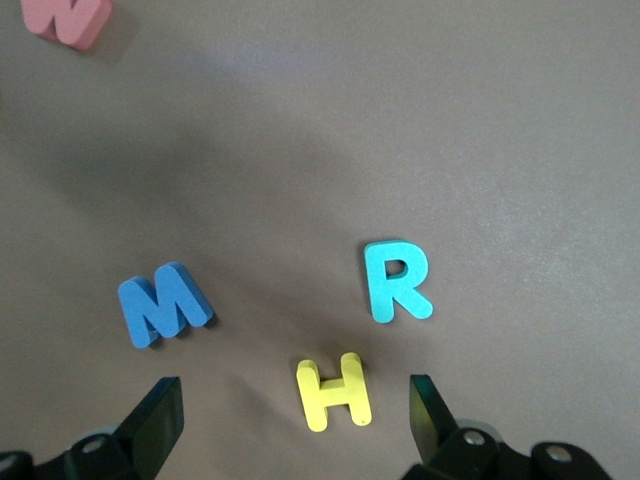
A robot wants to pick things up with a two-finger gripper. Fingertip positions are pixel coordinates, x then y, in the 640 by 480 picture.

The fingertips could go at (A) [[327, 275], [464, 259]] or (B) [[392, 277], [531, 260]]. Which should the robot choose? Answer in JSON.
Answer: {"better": "A", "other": "finger_hits_object"}

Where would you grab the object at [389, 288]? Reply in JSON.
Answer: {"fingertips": [[342, 285], [452, 271]]}

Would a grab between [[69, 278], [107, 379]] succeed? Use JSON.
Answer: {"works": false, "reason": "misses"}

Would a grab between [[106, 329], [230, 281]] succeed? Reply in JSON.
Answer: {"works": true}

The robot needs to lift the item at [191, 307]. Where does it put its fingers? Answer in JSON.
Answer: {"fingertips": [[139, 249], [188, 353]]}

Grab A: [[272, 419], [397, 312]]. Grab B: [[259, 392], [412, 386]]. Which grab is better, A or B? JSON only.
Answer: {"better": "B", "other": "blocked"}

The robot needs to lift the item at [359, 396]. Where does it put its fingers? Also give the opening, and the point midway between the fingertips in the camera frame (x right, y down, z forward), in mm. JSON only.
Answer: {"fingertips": [[279, 396], [391, 382]], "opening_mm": 52, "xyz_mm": [6, 68, 176]}

